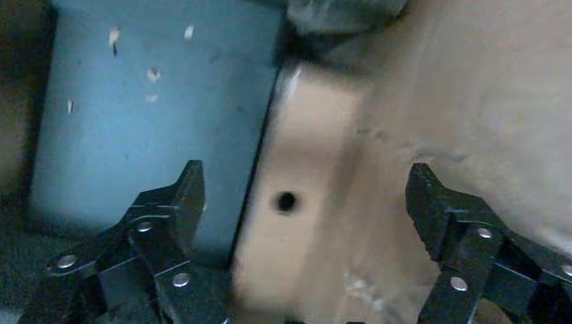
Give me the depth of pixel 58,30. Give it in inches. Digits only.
10.0
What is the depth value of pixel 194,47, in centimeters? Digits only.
26.3
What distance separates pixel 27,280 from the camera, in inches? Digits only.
8.9
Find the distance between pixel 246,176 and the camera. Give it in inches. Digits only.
11.6
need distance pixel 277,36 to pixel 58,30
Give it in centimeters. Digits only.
15.5
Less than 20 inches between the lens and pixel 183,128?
Yes.
